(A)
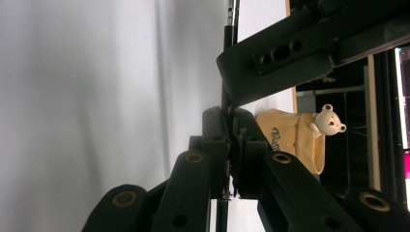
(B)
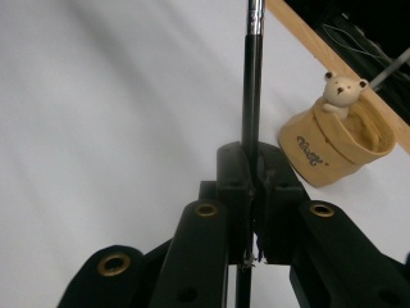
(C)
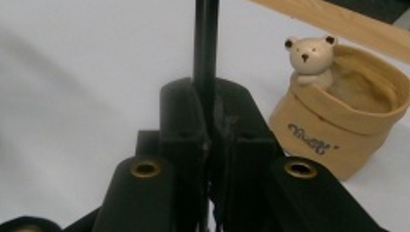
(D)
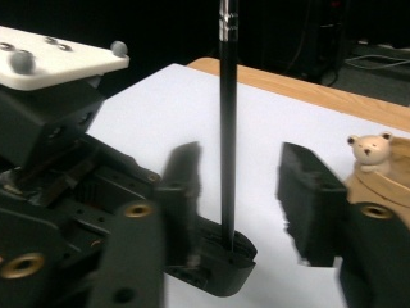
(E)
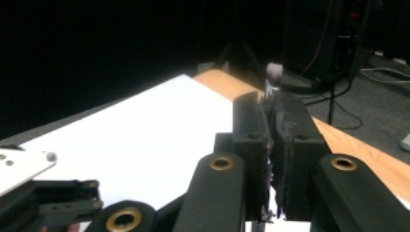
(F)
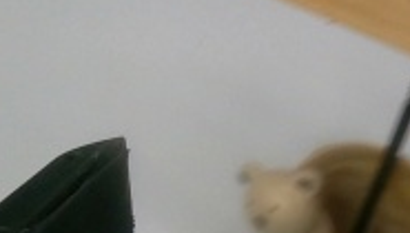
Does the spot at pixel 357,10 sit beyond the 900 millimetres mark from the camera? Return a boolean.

false

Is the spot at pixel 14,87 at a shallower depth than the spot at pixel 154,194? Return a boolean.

false

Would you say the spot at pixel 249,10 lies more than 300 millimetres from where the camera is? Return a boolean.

true

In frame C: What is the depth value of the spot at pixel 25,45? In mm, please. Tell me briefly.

Somewhere near 396 millimetres.

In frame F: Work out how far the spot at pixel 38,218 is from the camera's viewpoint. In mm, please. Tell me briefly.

Around 68 millimetres.

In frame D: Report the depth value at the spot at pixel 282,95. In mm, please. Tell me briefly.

Roughly 490 millimetres from the viewpoint.

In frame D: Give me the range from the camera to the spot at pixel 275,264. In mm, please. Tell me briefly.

266 millimetres, roughly.

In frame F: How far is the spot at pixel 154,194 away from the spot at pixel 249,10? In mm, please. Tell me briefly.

roughly 163 millimetres

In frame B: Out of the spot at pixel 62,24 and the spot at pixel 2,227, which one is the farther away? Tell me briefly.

The spot at pixel 62,24 lies farther out.

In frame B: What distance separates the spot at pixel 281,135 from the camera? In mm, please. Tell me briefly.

Roughly 293 millimetres.

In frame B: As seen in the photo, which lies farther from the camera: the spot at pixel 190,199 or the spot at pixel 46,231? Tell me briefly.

The spot at pixel 190,199 is the farther one.

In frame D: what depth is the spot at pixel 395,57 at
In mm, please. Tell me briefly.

The camera is 1795 millimetres from the spot at pixel 395,57.

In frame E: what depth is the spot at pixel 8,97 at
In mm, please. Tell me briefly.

The spot at pixel 8,97 sits about 1086 millimetres away.

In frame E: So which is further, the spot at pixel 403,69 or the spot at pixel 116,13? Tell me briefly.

Probably the spot at pixel 403,69.

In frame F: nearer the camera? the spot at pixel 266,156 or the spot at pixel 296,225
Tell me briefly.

The spot at pixel 296,225 is the nearer one.

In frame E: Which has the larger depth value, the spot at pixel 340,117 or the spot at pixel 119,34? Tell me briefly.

Looks like the spot at pixel 340,117.

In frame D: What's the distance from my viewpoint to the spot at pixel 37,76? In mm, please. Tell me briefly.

The camera is 112 millimetres from the spot at pixel 37,76.

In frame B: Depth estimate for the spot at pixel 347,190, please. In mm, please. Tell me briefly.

The camera is 301 millimetres from the spot at pixel 347,190.

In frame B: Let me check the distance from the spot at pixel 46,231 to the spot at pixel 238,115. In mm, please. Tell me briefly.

~205 millimetres

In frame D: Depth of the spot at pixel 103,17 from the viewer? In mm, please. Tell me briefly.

Around 1140 millimetres.

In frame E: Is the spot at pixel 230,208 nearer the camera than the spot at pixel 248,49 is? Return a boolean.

true

